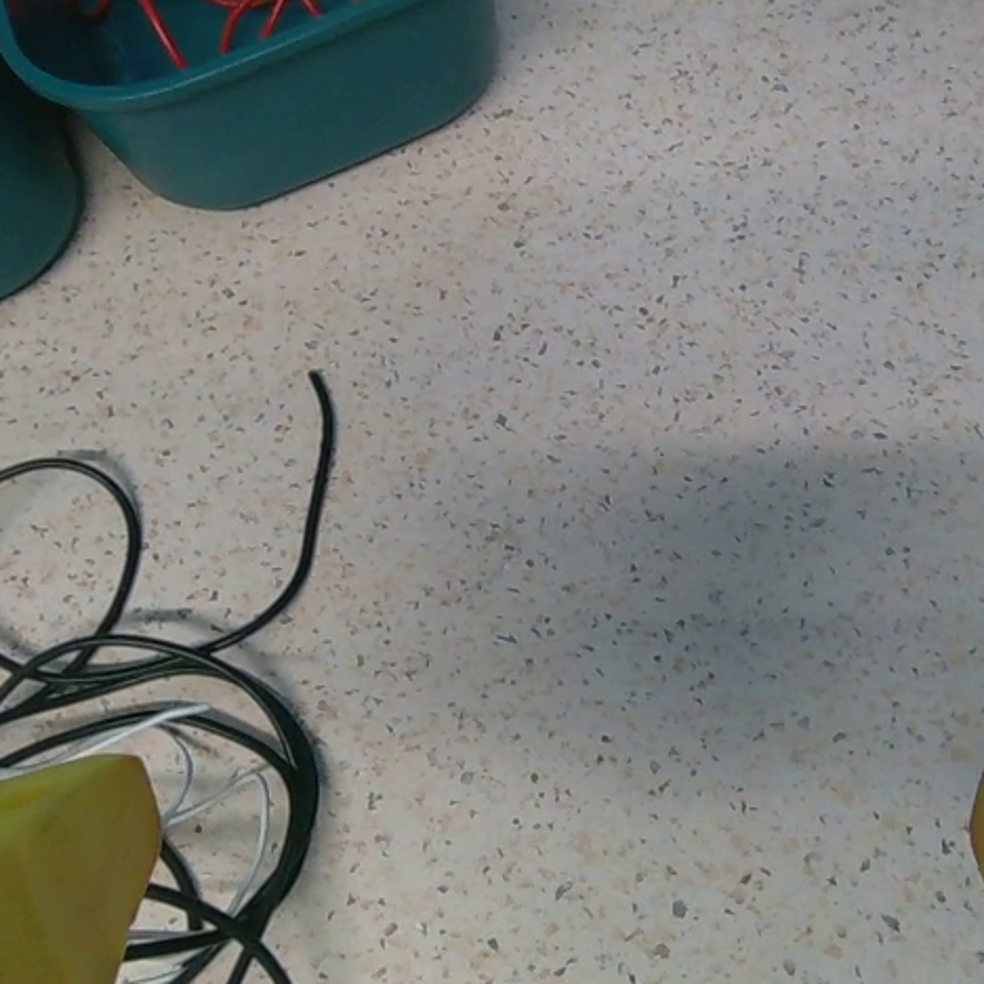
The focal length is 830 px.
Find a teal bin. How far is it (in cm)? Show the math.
Location: (226, 131)
Edges: (38, 94), (480, 94)
Apparent span = 480 - 38 = 442 px
Actual span ~ 13.9 cm
Distance from the camera = focal length * actual span / apparent span = 830 * 13.9 / 442 = 26.1 cm
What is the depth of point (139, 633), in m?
0.241
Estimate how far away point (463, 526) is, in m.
0.244
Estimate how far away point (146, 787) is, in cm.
9.4
